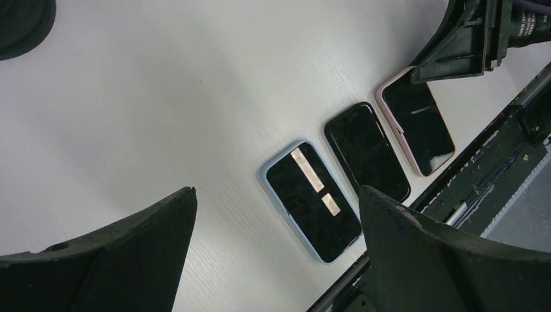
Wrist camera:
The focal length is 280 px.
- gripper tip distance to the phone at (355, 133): 24 cm
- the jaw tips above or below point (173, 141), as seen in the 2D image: below
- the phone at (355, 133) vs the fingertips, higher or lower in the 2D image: higher
